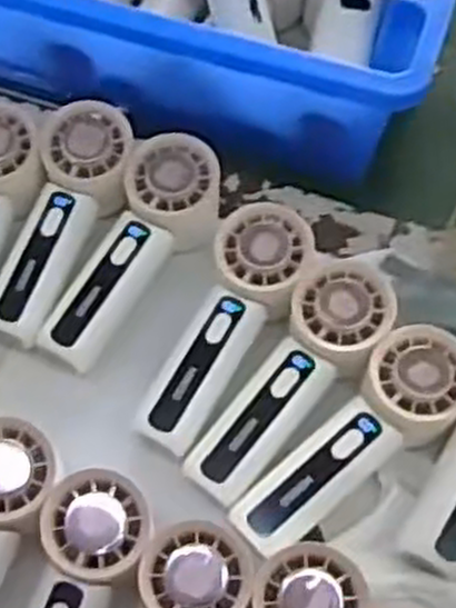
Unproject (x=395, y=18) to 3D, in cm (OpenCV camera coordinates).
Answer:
(10.2, -17.6, 59.1)

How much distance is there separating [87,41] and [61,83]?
5.6 centimetres

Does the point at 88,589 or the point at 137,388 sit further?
the point at 137,388

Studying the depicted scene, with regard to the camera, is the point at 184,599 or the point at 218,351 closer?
the point at 184,599

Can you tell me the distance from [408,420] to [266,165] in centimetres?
21.1

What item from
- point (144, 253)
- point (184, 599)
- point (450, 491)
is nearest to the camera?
point (184, 599)

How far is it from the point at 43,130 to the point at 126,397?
0.18m

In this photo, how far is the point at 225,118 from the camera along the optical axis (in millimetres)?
603

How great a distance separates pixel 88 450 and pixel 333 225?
0.733 feet

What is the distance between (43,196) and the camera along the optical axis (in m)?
0.56

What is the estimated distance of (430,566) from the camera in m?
0.48

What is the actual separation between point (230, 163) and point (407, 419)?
22.5 cm

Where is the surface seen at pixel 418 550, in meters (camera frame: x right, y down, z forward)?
(0.102, 0.133, 0.471)

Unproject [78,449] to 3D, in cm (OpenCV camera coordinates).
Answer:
(-8.9, 8.7, 51.4)

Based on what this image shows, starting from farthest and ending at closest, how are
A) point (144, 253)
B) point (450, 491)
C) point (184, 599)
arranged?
point (144, 253), point (450, 491), point (184, 599)

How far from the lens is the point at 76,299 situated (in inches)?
20.97

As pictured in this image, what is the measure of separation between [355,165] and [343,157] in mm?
10

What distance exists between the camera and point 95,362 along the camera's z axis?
532mm

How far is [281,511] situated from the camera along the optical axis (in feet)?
1.55

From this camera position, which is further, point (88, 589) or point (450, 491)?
point (450, 491)

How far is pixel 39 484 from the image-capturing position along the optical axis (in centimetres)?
45.6

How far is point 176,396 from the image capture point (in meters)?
0.50

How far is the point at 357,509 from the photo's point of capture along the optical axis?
50.5 centimetres
